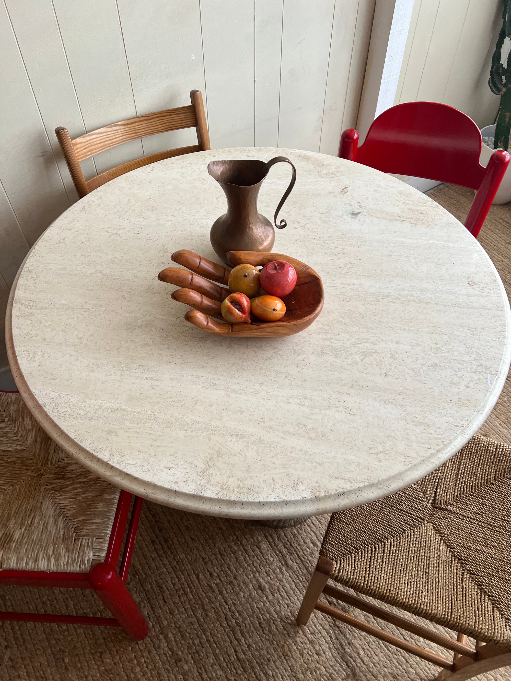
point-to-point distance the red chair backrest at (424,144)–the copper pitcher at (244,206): 0.77 metres
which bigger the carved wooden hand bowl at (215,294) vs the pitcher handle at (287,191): The carved wooden hand bowl
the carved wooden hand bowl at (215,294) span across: 0.18 metres
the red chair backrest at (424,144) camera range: 1.83 metres
